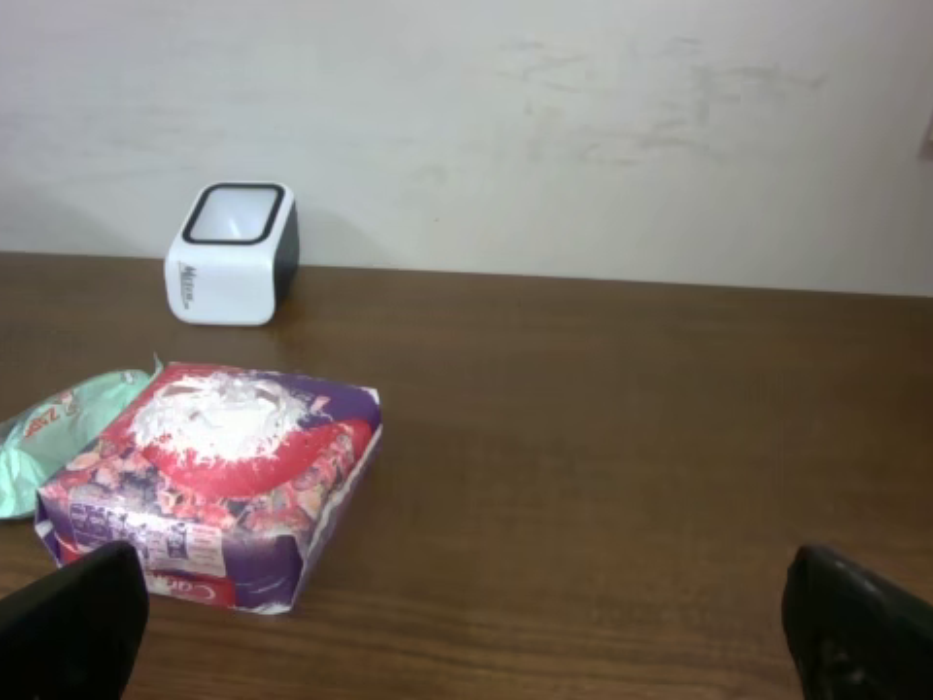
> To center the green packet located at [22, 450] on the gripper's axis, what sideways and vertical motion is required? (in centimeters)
Move the gripper 22.4 cm left and 11.0 cm down.
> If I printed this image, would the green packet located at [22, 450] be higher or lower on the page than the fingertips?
The green packet located at [22, 450] is higher in the image.
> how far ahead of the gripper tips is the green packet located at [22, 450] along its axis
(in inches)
Close to 7.8 in.
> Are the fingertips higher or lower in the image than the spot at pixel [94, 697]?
The fingertips are higher in the image.
